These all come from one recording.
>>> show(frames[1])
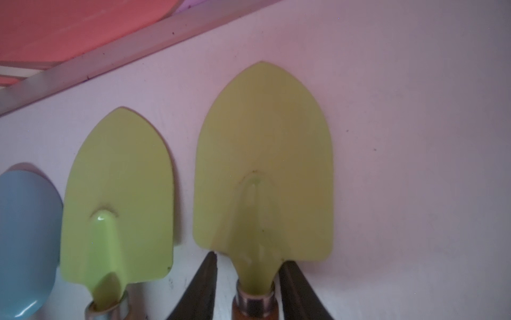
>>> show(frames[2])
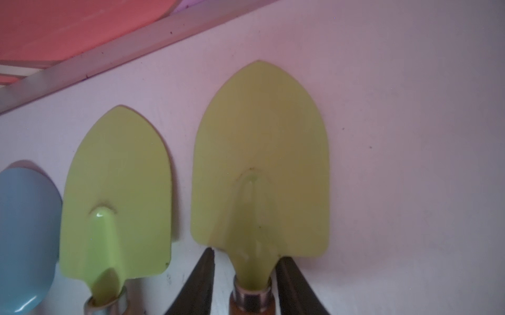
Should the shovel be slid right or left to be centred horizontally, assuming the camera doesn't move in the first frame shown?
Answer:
right
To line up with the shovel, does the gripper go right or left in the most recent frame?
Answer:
left
